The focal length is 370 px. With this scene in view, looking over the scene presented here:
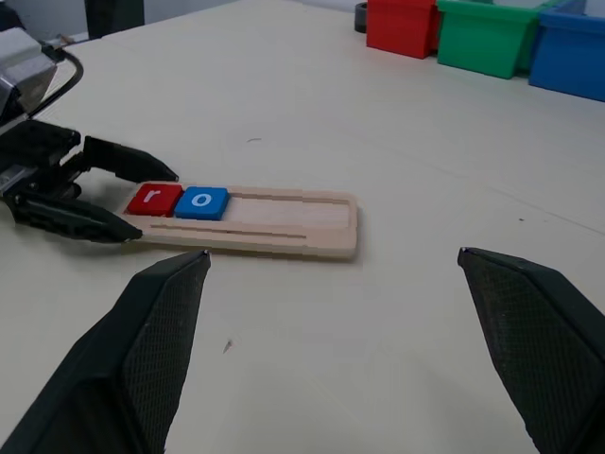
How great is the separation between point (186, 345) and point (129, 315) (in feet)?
0.07

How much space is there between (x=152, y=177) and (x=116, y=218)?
0.226ft

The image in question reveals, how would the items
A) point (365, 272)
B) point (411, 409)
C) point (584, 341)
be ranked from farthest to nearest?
point (365, 272) → point (411, 409) → point (584, 341)

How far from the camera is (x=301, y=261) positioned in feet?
0.79

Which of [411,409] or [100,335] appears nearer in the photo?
[100,335]

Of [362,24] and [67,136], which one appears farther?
[362,24]

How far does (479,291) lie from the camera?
9.4 centimetres

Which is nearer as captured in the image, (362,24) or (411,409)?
(411,409)

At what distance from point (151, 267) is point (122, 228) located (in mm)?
167

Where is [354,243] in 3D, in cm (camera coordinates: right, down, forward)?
(3.7, 1.1, 24.0)

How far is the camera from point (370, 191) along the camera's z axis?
0.29m

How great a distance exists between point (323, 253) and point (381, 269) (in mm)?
37

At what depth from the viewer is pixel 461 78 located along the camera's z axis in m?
0.47

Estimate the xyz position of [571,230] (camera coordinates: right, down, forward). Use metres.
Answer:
(0.187, 0.002, 0.253)

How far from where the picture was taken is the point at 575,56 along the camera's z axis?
1.345 feet

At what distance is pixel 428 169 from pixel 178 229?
20.6cm

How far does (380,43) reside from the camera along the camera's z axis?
0.56 metres

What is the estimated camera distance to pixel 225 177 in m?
0.31

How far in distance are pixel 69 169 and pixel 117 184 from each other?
47mm

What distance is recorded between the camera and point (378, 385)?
17.7 centimetres

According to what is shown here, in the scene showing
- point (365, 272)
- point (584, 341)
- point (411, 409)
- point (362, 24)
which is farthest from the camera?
point (362, 24)

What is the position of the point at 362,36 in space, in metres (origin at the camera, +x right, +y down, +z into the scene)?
(0.108, -0.316, 0.617)

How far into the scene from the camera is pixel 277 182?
30.4 cm
